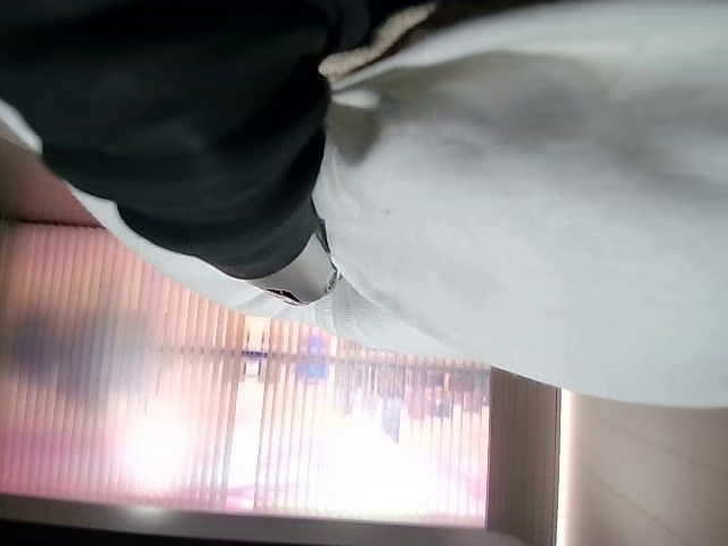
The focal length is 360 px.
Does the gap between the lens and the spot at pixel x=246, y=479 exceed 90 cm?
Yes

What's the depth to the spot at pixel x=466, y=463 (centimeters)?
163.3

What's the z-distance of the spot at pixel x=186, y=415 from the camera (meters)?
1.498

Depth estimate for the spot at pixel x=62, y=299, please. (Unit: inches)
57.7

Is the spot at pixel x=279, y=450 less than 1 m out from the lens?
No

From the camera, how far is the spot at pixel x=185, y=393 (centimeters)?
150.1

